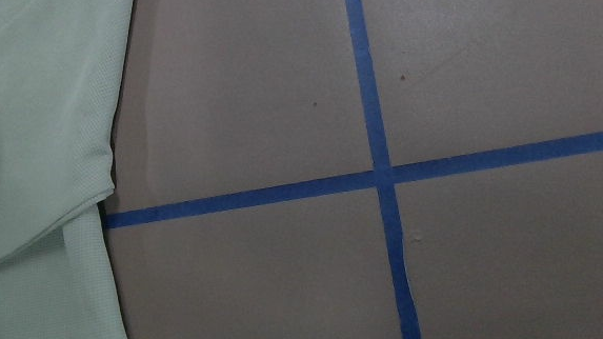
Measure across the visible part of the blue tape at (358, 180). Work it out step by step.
Physical size: about 17.6 cm
Opposite edges: (106, 221), (373, 179)
Apparent size = sqrt((373 - 106)^2 + (221 - 179)^2) = 270 px
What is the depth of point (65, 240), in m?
0.312
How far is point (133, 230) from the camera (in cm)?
31.8
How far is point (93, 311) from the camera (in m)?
0.310
